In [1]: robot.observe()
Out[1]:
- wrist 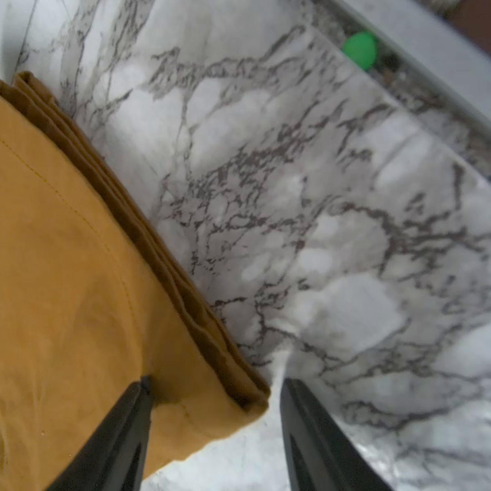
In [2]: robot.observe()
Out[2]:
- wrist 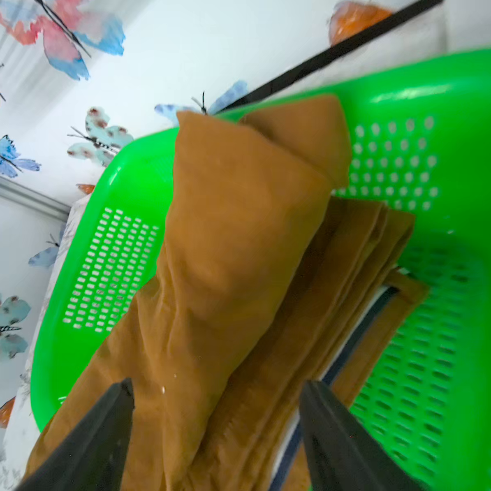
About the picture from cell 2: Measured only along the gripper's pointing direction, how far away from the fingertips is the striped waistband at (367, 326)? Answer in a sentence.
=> Counting only the direction the gripper points, the striped waistband at (367, 326) is ahead of the jaw tips by 2.1 inches.
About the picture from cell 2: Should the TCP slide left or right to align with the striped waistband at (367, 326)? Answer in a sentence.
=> The lateral correction needed for the striped waistband at (367, 326) is to the right.
